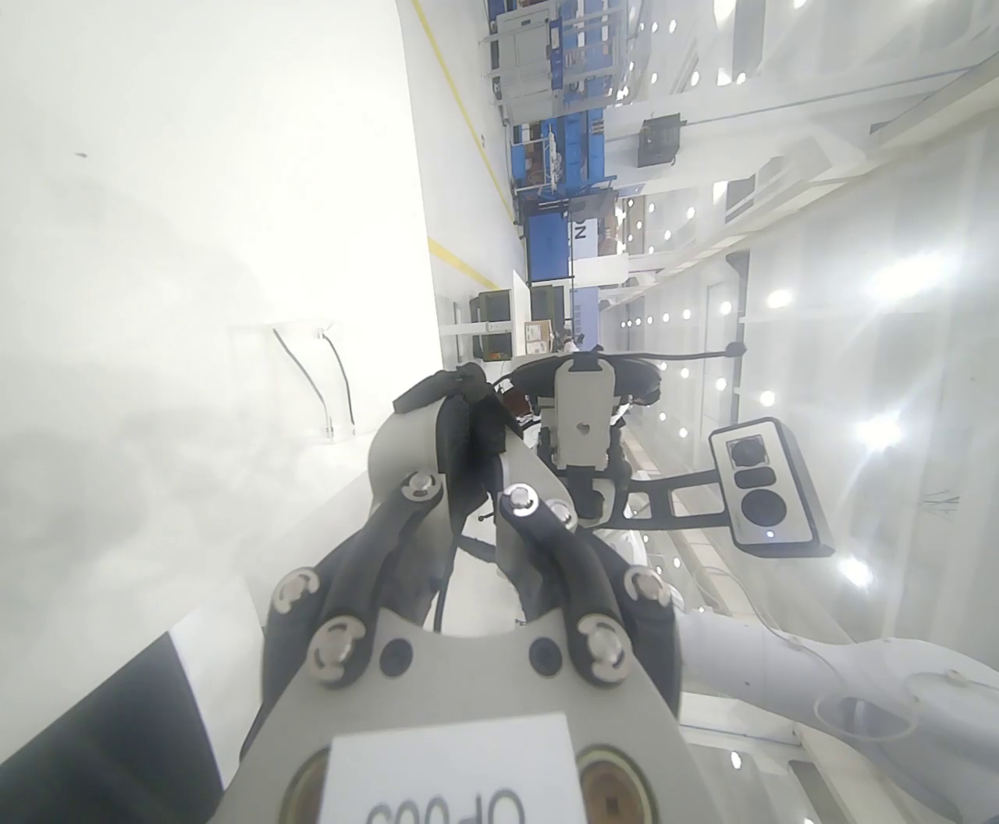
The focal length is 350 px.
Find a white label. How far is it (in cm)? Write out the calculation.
Position in the image: (508, 771)
Edge pixels: (328, 768), (576, 768)
Apparent size = 576 - 328 = 248 px
True size ≈ 3.3 cm
Depth = focal length · true size / apparent size = 350 · 3.3 / 248 = 4.7 cm
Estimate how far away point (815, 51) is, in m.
3.853
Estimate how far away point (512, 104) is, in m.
4.148
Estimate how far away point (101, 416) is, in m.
0.161
